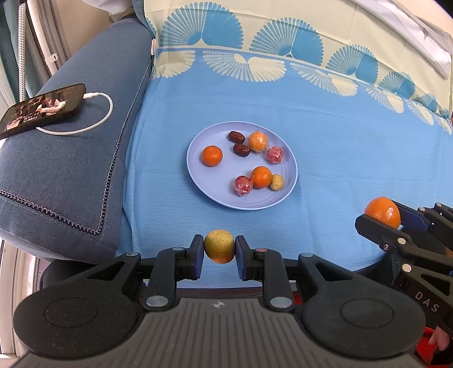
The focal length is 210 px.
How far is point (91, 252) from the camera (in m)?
0.220
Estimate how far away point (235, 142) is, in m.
0.402
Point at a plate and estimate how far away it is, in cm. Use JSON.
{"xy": [203, 186], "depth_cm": 34.4}
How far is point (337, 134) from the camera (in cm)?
45.6
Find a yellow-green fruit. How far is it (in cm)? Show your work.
Location: (219, 246)
Endpoints: (219, 229), (219, 263)
Span in pixels = 263 - 229 = 34 px
Physical span ~ 2.3 cm
Distance = focal length * physical span / span in pixels = 210 * 2.3 / 34 = 14.2 cm
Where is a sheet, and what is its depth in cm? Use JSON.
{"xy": [339, 136], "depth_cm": 45.5}
